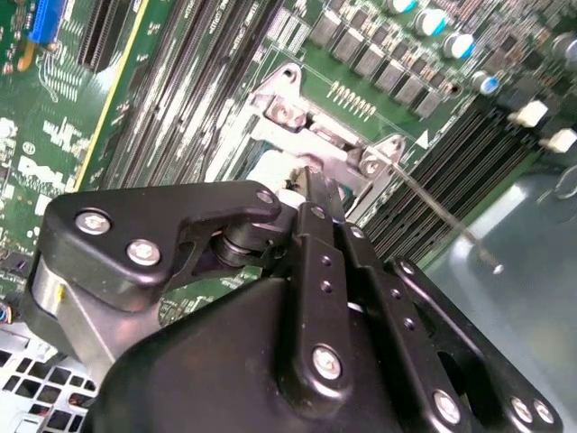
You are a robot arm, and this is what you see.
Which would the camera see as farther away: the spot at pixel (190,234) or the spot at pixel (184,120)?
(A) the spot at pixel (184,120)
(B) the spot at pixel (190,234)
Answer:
(A)
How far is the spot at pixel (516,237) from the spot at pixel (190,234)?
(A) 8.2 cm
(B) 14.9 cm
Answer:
(B)
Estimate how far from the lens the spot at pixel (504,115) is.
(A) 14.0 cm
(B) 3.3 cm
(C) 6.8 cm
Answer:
(A)
